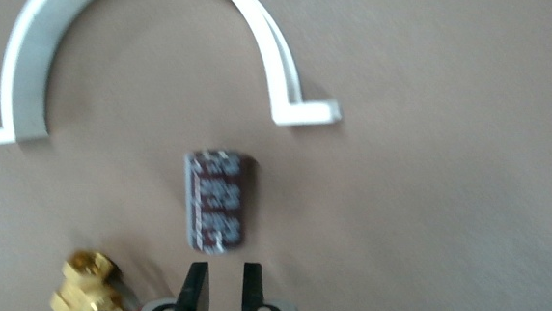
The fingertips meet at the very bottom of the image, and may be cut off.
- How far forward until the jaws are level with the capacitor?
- About 0.019 meters.
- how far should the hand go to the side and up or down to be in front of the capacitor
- Left: 0.005 meters; up: 0.039 meters.
